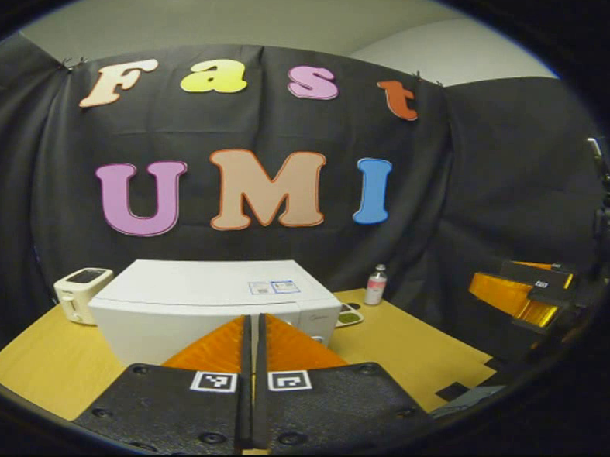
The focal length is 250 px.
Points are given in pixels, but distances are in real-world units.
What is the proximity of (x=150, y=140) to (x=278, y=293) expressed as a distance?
2.026 feet

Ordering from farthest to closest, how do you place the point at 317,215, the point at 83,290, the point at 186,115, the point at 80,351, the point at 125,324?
the point at 317,215, the point at 186,115, the point at 83,290, the point at 80,351, the point at 125,324

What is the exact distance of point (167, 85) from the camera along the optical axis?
56.4 centimetres

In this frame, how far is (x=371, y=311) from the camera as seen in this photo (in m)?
0.788

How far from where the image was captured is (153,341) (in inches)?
11.79

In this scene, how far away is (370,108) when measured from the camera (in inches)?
31.70

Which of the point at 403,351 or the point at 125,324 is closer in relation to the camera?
the point at 125,324

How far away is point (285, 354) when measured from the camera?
9.8cm

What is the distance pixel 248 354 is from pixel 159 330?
0.304 meters

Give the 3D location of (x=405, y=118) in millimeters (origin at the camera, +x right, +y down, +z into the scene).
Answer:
(430, -487, 850)

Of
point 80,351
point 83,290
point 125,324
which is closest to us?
point 125,324

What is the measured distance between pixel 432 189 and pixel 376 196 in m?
0.261

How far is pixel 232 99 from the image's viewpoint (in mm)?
650

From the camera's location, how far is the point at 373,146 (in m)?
0.837

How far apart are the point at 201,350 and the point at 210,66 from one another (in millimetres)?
866

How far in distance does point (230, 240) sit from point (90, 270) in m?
0.492

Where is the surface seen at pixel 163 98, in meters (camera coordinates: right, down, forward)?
(-0.414, -0.463, 0.572)

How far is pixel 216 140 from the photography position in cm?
66.3

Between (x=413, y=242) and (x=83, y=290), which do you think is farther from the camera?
(x=413, y=242)

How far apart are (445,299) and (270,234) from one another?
82.4 centimetres

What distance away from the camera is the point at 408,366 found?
0.471m

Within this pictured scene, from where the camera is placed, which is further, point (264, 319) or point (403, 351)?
point (403, 351)

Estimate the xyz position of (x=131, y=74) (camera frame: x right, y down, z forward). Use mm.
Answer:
(-533, -586, 508)
